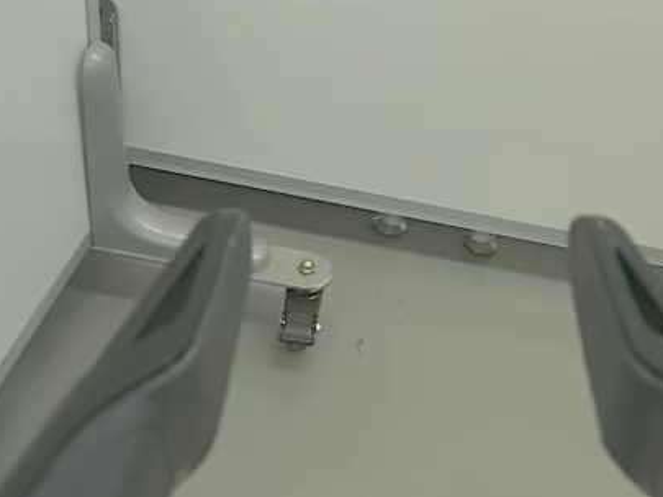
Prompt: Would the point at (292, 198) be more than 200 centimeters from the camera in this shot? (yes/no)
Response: no

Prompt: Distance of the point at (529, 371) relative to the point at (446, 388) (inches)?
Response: 3.4 inches

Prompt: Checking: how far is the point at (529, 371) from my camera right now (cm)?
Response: 73.7 centimeters

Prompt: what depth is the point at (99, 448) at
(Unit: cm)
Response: 7.4 centimeters

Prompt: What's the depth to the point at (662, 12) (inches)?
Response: 24.8 inches

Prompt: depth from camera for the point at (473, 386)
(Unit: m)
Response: 0.718 meters

